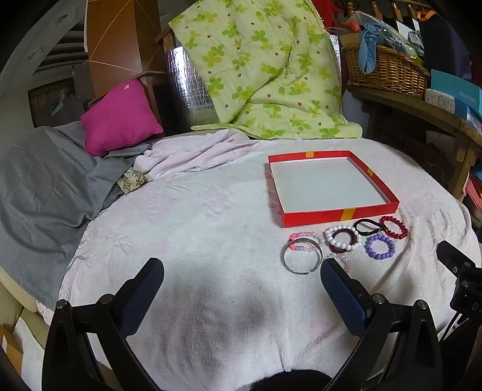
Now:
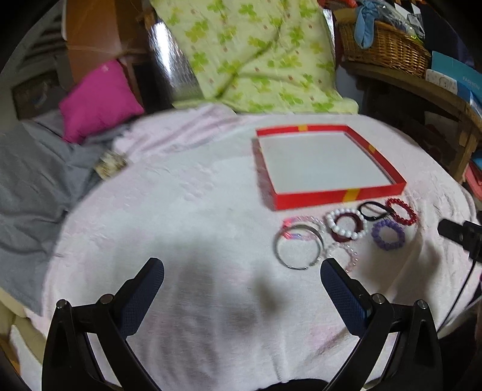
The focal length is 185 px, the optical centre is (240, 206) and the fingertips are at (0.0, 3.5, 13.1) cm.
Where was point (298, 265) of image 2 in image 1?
[300, 270]
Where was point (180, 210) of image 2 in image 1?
[202, 224]
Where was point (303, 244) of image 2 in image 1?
[305, 254]
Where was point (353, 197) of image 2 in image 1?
[350, 216]
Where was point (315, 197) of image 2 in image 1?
[317, 216]
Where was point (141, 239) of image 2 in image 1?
[166, 247]
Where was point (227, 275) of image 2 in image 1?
[243, 277]
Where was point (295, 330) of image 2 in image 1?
[297, 322]
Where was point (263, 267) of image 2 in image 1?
[272, 272]
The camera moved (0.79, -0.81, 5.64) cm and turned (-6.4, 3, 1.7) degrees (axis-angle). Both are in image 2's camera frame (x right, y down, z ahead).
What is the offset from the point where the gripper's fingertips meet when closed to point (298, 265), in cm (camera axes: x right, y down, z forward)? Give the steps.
Match in image 1: (300, 270)
Lens distortion: too large to triangulate
Depth: about 21.3 cm
Right of the camera: about 7.1 cm
Down from the camera: about 7.3 cm
From the fingertips = (right, down, depth) - fingertips = (7.1, 7.3, 21.3) - (0.0, 3.5, 13.1) = (7.1, 3.8, 8.2) cm
Between the fingers? no
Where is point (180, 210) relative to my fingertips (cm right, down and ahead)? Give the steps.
Match in image 1: (202, 224)
Lens distortion: too large to triangulate
Depth: about 31.3 cm
Right of the camera: about -10.5 cm
Down from the camera: about 0.6 cm
From the fingertips = (right, down, depth) - fingertips = (-10.5, 0.6, 31.3) - (0.0, 3.5, 13.1) = (-10.5, -2.9, 18.2) cm
Between the fingers? no
